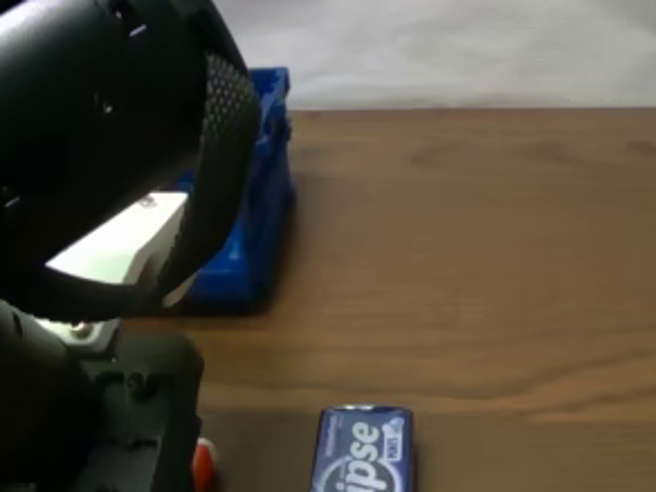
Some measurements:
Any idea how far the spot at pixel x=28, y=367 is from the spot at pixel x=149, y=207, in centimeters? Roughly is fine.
7 cm
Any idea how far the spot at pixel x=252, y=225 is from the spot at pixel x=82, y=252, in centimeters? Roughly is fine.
16 cm
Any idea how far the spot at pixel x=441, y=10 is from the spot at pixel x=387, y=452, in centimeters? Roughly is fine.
38 cm
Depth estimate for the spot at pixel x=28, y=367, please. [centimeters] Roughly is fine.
19 cm
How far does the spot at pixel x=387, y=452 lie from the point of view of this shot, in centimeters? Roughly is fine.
28 cm
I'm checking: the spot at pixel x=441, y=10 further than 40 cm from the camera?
yes
